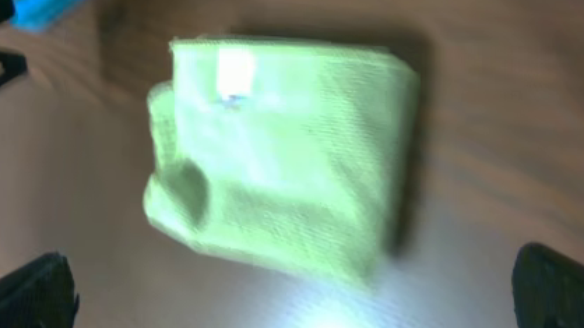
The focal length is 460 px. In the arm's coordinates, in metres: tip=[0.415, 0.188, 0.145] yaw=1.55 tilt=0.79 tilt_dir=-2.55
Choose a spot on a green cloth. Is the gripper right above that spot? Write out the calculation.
Green cloth: pixel (281, 116)
Where the gripper would land: (437, 238)
Gap right in the picture ~ -0.066 m
Gap up in the picture ~ 0.061 m
Picture right, in the arm's axes = (cos(yaw), sin(yaw)) = (cos(1.55), sin(1.55)) = (0.021, 1.000)
Picture up, in the arm's axes = (-sin(yaw), cos(yaw)) = (-1.000, 0.021)
Move = gap right * picture right + gap up * picture up = -0.066 * (0.021, 1.000) + 0.061 * (-1.000, 0.021) = (-0.062, -0.065) m
New position = tip + move = (0.415, 0.188) + (-0.062, -0.065) = (0.353, 0.123) m
Length of the move = sqrt((-0.062)**2 + (-0.065)**2) = 0.090 m
Lined up (within 0.02 m)? 0.090 >= 0.02, so no
